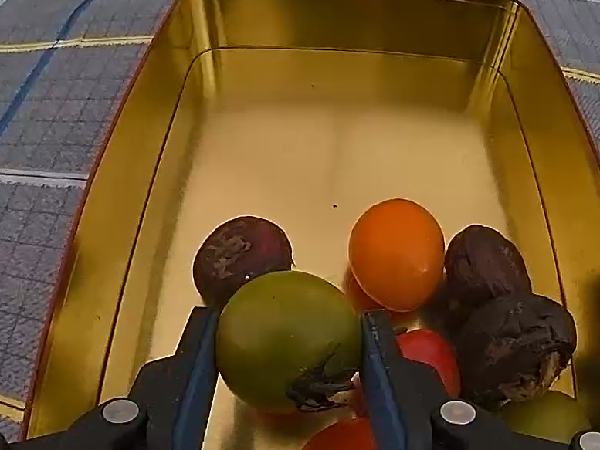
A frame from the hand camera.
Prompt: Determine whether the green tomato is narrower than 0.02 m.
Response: Nope

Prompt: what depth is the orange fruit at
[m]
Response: 0.152

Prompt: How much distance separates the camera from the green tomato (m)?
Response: 0.103

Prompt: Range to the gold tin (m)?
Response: 0.196

